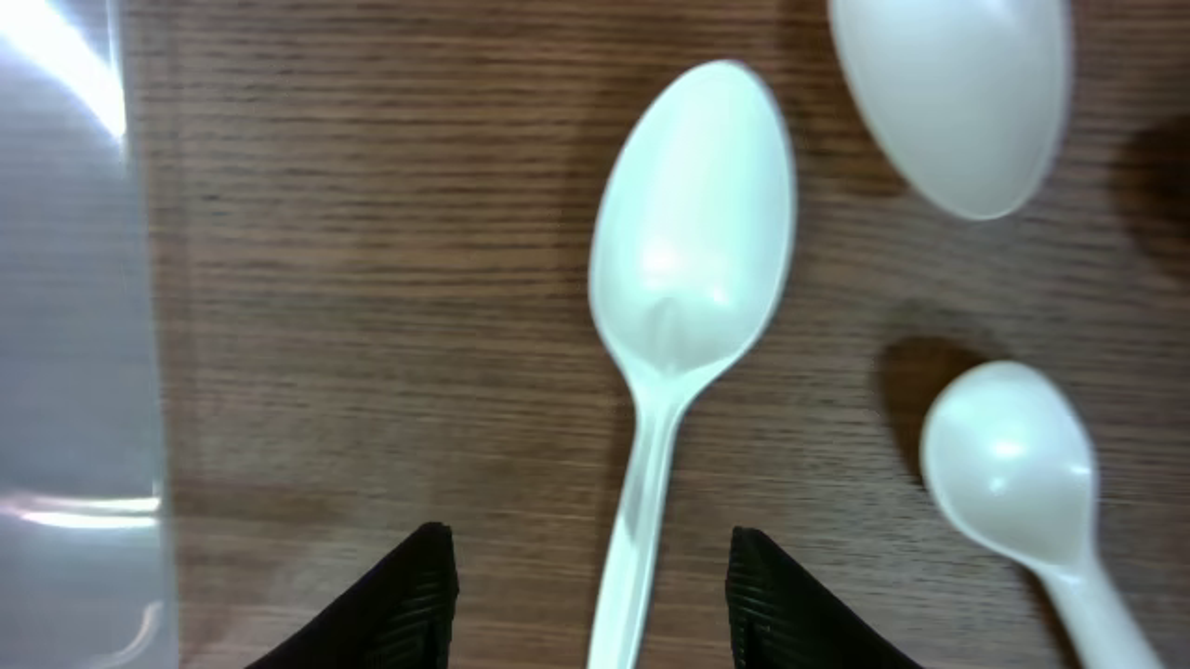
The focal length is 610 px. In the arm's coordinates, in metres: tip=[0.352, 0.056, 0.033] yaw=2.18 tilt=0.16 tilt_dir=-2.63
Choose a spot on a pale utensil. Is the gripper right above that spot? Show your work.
Pale utensil: at (692, 248)
Going straight down, the gripper lands at: (587, 432)
Gap right in the picture ≈ 0.020 m
Gap up in the picture ≈ 0.044 m
Picture right, in the arm's axes = (cos(yaw), sin(yaw)) = (cos(2.18), sin(2.18)) = (-0.572, 0.820)
Picture up, in the arm's axes = (-sin(yaw), cos(yaw)) = (-0.820, -0.572)
Move = gap right × picture right + gap up × picture up = 0.020 × (-0.572, 0.820) + 0.044 × (-0.820, -0.572) = (-0.048, -0.009) m
New position = tip + move = (0.352, 0.056) + (-0.048, -0.009) = (0.304, 0.047) m
Distance to move = √((-0.048)² + (-0.009)²) = 0.049 m
Lined up (within 0.02 m)? 0.049 ≥ 0.02, so no
